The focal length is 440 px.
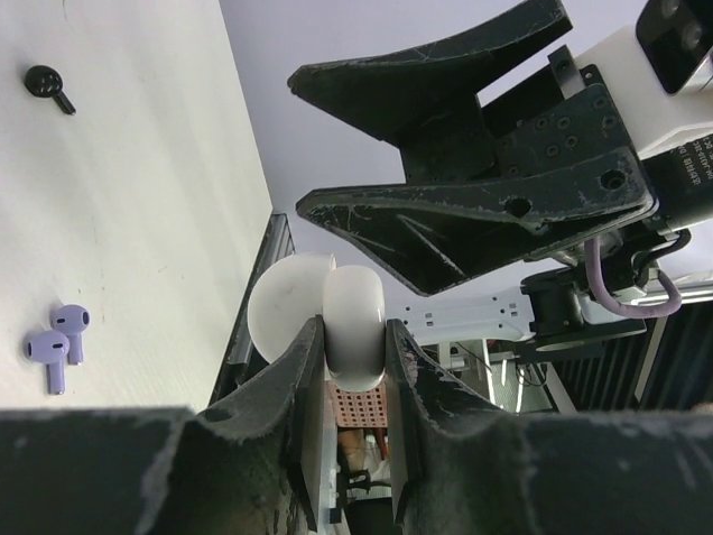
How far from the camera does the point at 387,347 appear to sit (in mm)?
112

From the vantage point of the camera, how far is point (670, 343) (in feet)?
9.053

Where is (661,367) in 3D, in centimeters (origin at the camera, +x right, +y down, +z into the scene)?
(203.6, 66.5, 285.4)

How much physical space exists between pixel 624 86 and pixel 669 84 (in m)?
0.016

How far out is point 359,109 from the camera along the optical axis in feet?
0.675

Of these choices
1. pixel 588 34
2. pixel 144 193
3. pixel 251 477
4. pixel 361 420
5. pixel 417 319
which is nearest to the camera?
pixel 251 477

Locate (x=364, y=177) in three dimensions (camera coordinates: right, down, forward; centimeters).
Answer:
(1.5, -15.9, 77.7)

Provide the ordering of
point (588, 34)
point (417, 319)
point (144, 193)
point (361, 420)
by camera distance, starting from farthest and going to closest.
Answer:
point (361, 420) → point (588, 34) → point (417, 319) → point (144, 193)

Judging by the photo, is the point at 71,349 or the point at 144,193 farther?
the point at 144,193

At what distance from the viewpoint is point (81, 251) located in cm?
24.7

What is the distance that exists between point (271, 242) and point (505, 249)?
0.549 meters

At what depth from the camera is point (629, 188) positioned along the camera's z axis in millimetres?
149

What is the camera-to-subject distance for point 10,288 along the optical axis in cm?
19.8

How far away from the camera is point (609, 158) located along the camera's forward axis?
0.505 feet

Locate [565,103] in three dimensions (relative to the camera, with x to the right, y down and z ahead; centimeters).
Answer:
(8.8, -6.9, 18.2)

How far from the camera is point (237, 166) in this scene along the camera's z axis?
0.565 metres

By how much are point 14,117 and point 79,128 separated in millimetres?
48

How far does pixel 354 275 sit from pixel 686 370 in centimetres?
334.7

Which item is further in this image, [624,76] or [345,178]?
[345,178]

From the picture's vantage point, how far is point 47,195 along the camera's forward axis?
227mm

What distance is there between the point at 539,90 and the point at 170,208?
11.54 inches

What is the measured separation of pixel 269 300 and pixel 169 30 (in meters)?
0.369

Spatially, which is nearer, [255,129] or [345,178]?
[255,129]
